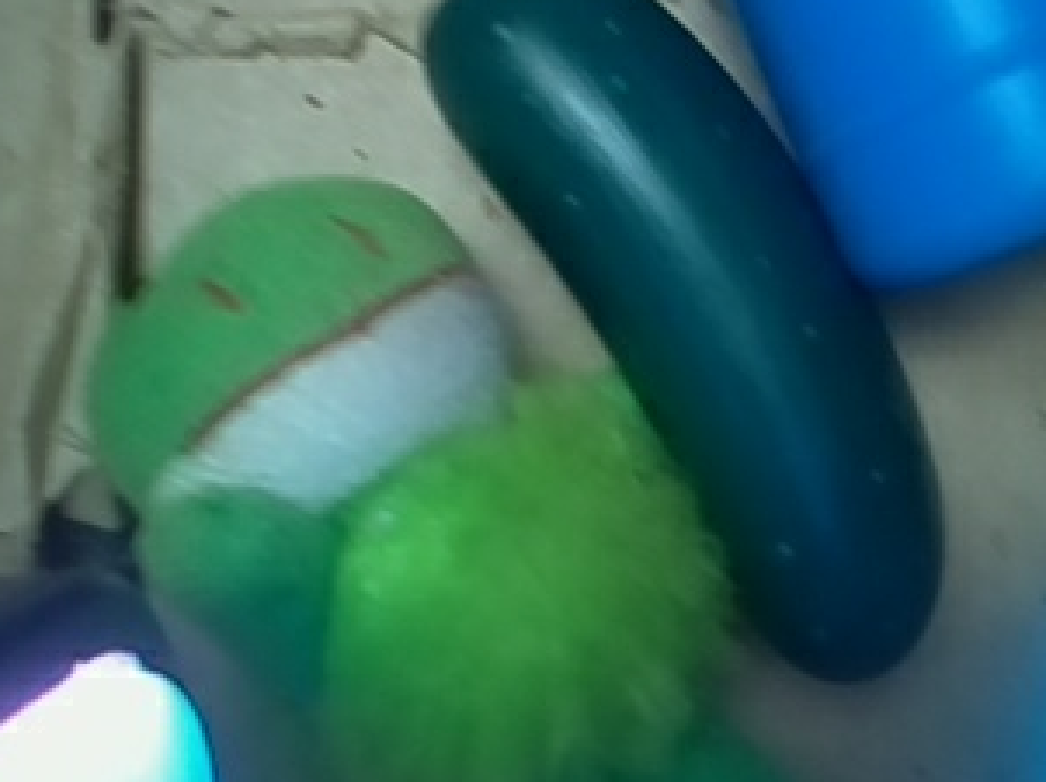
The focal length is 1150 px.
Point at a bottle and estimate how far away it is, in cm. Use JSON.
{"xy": [964, 39], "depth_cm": 8.5}
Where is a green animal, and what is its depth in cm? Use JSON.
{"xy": [456, 554], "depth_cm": 8.5}
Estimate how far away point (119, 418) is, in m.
0.089
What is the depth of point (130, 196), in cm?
11.9
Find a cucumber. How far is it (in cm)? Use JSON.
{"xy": [609, 130], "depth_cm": 9.5}
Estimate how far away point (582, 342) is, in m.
0.113
